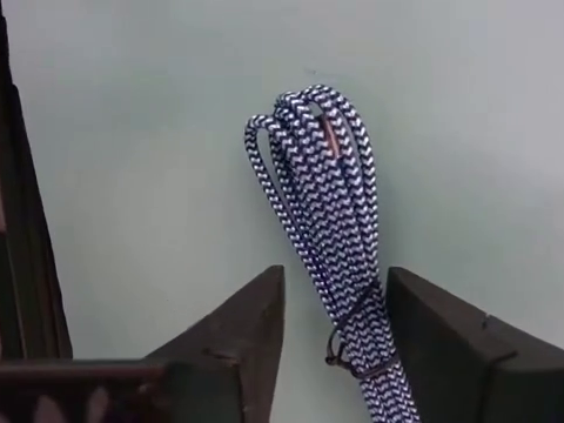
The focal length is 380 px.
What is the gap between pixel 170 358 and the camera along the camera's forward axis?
0.057 m

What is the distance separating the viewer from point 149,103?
0.119 meters

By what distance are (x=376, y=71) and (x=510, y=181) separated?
51 mm

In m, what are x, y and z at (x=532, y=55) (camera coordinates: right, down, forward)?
(0.069, -0.043, 0.100)

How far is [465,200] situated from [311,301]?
0.191ft

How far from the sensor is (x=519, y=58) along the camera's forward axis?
0.101m

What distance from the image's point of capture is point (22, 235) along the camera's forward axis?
0.127 metres

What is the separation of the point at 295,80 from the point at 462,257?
0.075m

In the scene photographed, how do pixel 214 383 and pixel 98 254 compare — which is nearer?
pixel 214 383

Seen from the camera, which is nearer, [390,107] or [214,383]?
[214,383]

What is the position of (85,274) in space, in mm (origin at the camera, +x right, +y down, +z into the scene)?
(-69, 22, 137)

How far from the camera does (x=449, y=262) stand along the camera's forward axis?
11.8 centimetres

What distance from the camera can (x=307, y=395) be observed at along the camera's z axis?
0.137 metres

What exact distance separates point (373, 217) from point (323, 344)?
53 millimetres

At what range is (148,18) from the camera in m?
0.113

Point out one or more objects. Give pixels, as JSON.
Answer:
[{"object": "teal cable", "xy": [335, 223]}]

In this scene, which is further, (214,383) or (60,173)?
(60,173)

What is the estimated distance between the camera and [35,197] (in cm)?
13.0
